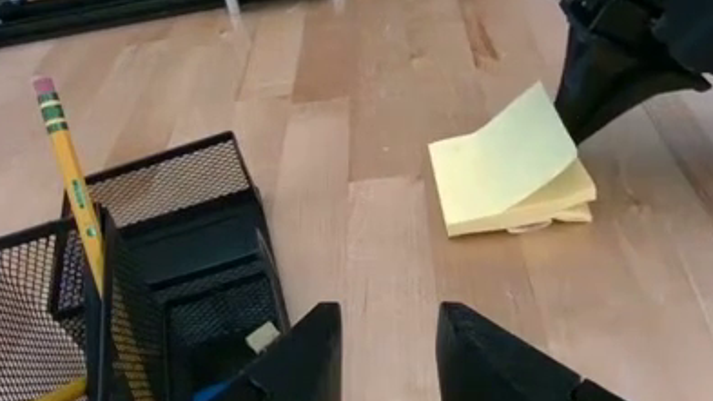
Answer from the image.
(1) Can you tell me which is farther away, the pencil at (x=71, y=171) or the surface at (x=87, y=118)?
Solution: surface at (x=87, y=118)
(2) Give the depth of the surface at (x=712, y=314) relative to the camera. Answer in cm.
Solution: 27.3
(3) Looking at this photo, what's the depth of the surface at (x=227, y=115), in cm?
Solution: 46.8
(4) Under 70cm from the camera, the surface at (x=703, y=195)? (yes/no)
Solution: yes
(5) Let me know the depth of the surface at (x=66, y=37). Answer in cm.
Solution: 65.0
(6) Estimate the camera's range to the surface at (x=519, y=374). Answer in cm.
Solution: 7.5
(7) Along the viewing direction, how far away is the surface at (x=28, y=189), in cm?
Solution: 43.5
(8) distance the surface at (x=87, y=118) and the pencil at (x=71, y=171)
Answer in cm.
Solution: 31.2
